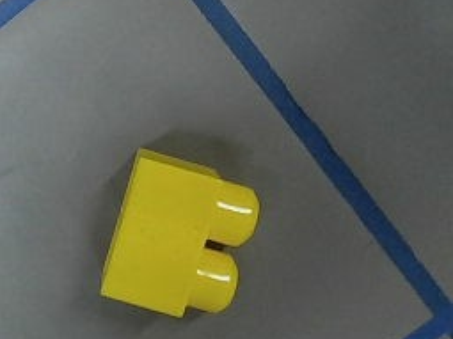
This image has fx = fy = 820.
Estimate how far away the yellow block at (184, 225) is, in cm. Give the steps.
Physical span ≈ 6.5 cm
Edge pixels: (160, 310), (202, 167)
Span in the image = √((202 − 160)² + (310 − 167)²) = 149 px
Distance from the camera = focal length × physical span / span in the image = 820 × 6.5 / 149 = 35.8 cm
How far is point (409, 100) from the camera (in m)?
0.373
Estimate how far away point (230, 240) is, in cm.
36.0
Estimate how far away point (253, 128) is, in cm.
37.7
